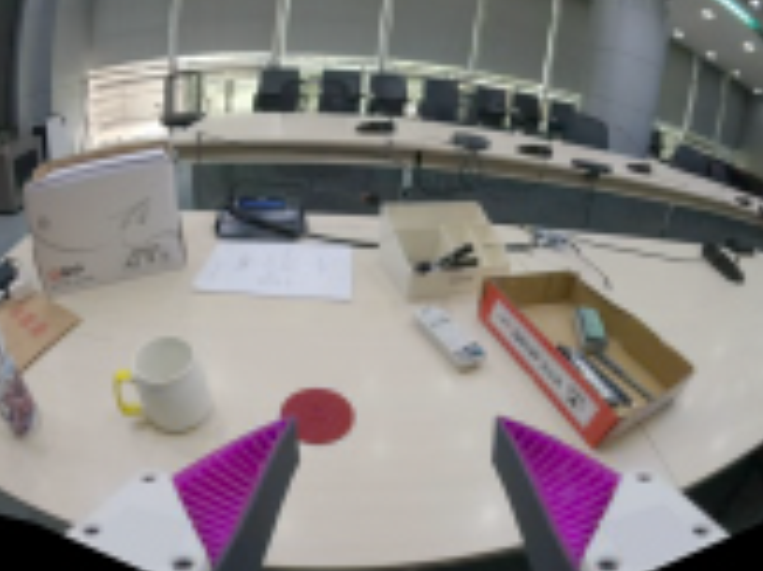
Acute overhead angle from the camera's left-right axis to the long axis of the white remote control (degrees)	62°
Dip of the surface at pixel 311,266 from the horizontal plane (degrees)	1°
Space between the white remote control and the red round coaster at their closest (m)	0.163 m
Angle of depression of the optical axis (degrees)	31°
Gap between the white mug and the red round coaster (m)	0.088 m
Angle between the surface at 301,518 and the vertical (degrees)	90°
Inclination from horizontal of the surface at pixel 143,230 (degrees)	88°
